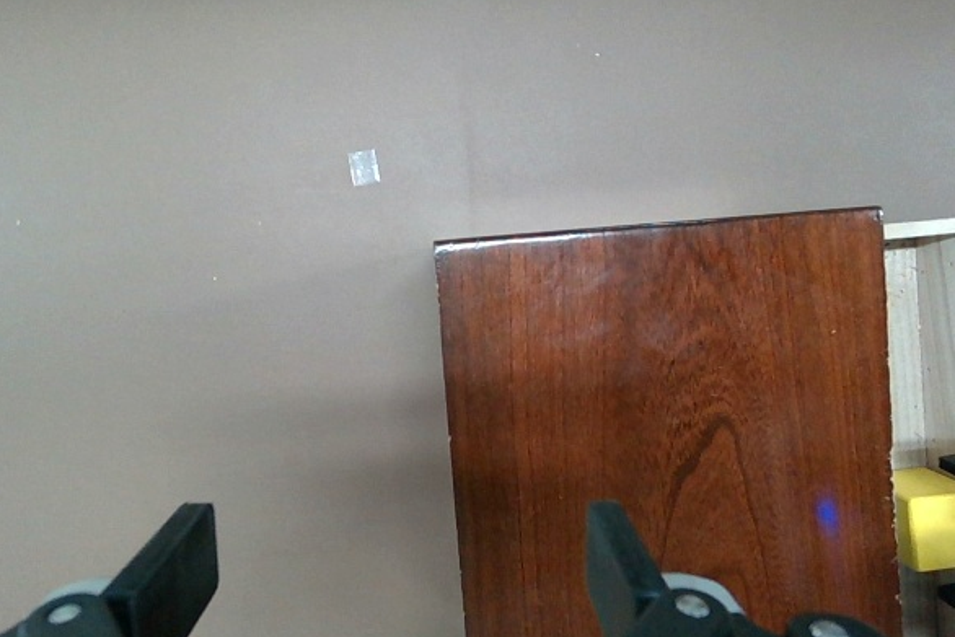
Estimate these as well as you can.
Operator: I want to know the distance between the gripper fingertips and the yellow block. Roughly is fine.
Robot: I estimate 16 inches.
